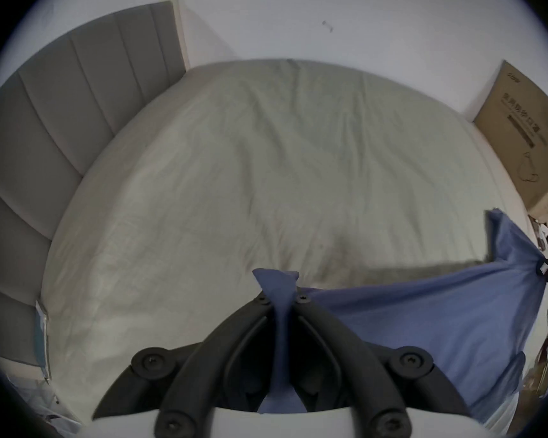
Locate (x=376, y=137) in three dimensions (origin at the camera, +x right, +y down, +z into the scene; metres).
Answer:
(0.184, -0.147, 0.274)

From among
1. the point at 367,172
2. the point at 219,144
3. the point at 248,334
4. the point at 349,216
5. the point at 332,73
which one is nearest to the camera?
the point at 248,334

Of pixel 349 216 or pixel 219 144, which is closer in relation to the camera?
pixel 349 216

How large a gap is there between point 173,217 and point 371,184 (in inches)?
10.36

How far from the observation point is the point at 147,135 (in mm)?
300

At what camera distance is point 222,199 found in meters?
0.21

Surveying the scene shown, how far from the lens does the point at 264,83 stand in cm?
38.1

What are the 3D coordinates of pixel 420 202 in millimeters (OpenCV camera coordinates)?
(215, -23, 209)

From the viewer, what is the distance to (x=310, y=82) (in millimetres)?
391

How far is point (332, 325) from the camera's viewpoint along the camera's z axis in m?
0.07

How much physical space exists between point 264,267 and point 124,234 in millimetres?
197

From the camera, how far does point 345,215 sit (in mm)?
201

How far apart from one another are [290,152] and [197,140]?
0.521 ft

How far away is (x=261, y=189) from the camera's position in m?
0.22

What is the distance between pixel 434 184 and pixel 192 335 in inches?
15.80

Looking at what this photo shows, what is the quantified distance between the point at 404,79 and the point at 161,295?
1.01 metres

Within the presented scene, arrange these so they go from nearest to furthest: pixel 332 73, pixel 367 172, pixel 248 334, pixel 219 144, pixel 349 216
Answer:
pixel 248 334
pixel 349 216
pixel 367 172
pixel 219 144
pixel 332 73

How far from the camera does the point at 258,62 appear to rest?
50.7 centimetres

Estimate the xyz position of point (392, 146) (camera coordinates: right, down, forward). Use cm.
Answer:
(21.2, -13.1, 26.4)

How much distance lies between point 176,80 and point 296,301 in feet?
2.65

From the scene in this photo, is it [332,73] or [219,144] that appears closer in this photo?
[219,144]

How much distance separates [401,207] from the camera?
205 millimetres
